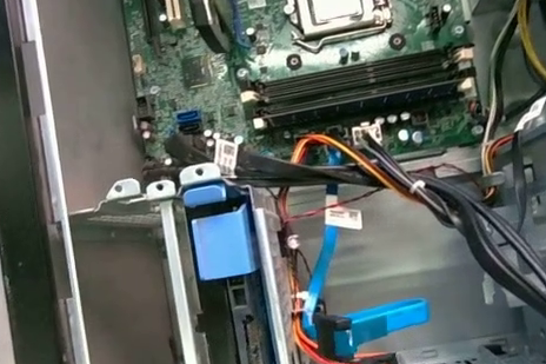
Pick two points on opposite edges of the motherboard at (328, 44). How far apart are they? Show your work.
Real size ≈ 24.6 cm
Edge pixels: (131, 47), (471, 42)
Size in the image = √((471 − 131)² + (47 − 42)²) = 340 px
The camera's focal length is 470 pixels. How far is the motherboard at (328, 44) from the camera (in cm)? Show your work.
Distance = focal length × real size ÷ size in the image = 470 × 24.6 ÷ 340 = 34.0 cm
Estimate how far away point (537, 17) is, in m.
0.33
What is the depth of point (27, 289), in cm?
18.2
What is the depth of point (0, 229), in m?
0.18
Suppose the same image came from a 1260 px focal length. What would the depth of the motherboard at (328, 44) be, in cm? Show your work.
Distance = focal length × real size ÷ size in the image = 1260 × 24.6 ÷ 340 = 91.2 cm
